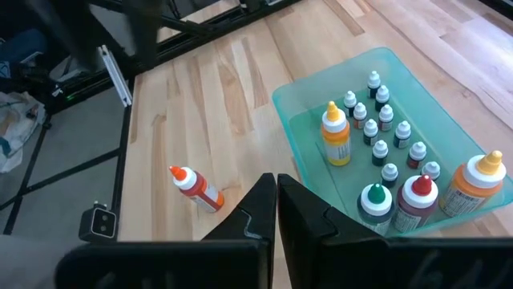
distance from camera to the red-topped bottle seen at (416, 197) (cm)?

I'd say 23.6 cm.

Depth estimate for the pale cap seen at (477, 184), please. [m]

Roughly 0.232 m.

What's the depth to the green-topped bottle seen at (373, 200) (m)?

Roughly 0.242 m from the viewpoint.

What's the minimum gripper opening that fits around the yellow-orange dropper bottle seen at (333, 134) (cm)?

About 3.3 cm.

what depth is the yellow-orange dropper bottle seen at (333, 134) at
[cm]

Its depth is about 31.6 cm.

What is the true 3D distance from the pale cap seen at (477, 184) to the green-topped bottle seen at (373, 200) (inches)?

Best guess: 3.6 in.

